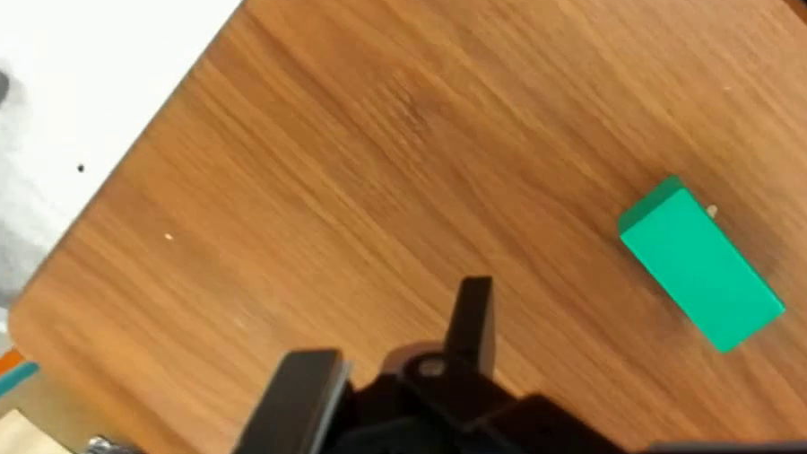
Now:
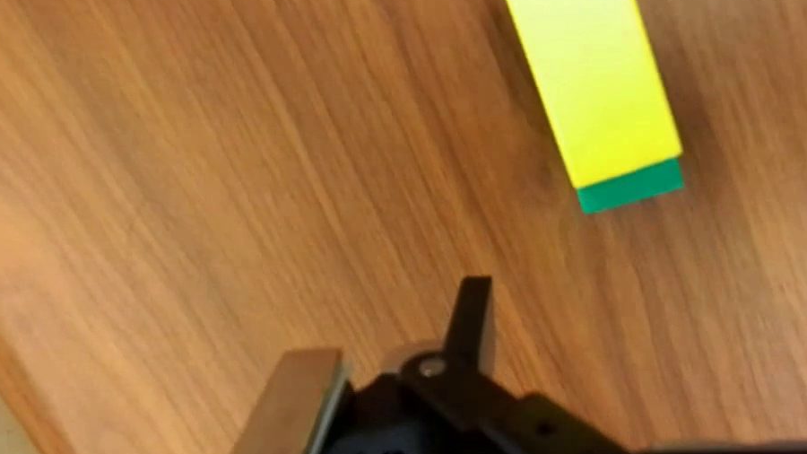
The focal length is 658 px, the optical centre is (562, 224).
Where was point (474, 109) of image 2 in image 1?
[607, 297]
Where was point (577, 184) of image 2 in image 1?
[711, 346]
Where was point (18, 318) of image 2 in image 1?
out of view
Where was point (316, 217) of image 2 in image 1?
hidden
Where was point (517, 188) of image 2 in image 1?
[660, 340]
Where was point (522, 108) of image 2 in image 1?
[641, 284]
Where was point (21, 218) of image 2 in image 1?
out of view
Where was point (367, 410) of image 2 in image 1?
on the gripper
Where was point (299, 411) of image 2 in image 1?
on the gripper
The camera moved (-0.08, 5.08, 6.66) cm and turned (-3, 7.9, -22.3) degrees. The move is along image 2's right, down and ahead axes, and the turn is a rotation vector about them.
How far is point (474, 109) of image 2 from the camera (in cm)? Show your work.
In image 1: (607, 297)
Lens distortion: small
With the camera's turn undone = (607, 297) rotated by (3, -7.9, 22.3) degrees = (494, 257)
Disparity in y = 257 - 109 = 148 px
Pixels from centre = 257 - 224 = 33 px
Depth = (focal length * move down - pixels from centre * move ahead) / disparity = (658 * 5.08 - 33 * 6.66) / 148 = (3342.64 - 219.78) / 148 = 3122.86 / 148 = 21.1 cm
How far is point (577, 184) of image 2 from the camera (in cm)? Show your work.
In image 1: (711, 346)
Lens distortion: small
With the camera's turn undone = (711, 346) rotated by (3, -7.9, 22.3) degrees = (570, 339)
Disparity in y = 339 - 184 = 155 px
Pixels from centre = 339 - 224 = 115 px
Depth = (focal length * move down - pixels from centre * move ahead) / disparity = (658 * 5.08 - 115 * 6.66) / 155 = (3342.64 - 765.9) / 155 = 2576.74 / 155 = 16.6 cm
